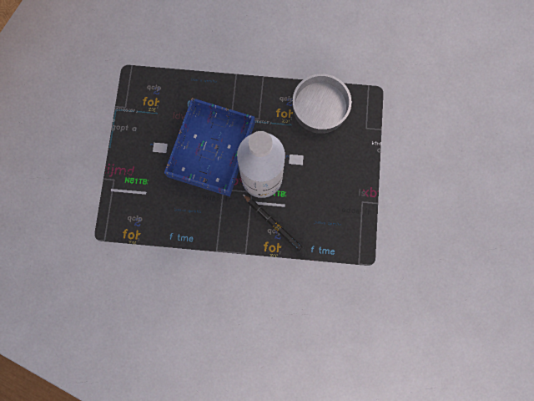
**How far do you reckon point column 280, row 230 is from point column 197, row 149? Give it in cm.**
18.8

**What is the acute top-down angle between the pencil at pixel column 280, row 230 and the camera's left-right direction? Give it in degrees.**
44

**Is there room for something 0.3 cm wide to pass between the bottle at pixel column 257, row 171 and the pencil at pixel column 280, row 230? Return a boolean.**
true

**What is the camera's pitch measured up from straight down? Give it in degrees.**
12

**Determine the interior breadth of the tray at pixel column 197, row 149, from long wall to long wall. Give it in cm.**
9.7

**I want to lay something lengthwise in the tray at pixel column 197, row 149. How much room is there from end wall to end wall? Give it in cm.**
12.1

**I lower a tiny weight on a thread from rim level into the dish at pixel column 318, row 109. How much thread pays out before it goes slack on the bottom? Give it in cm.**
2.1

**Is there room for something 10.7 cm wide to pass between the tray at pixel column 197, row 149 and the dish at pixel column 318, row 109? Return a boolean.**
false

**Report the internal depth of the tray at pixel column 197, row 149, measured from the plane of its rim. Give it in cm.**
2.4

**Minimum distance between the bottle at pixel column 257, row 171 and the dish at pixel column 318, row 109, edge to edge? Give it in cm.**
7.3

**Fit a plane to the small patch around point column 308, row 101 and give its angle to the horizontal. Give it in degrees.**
0

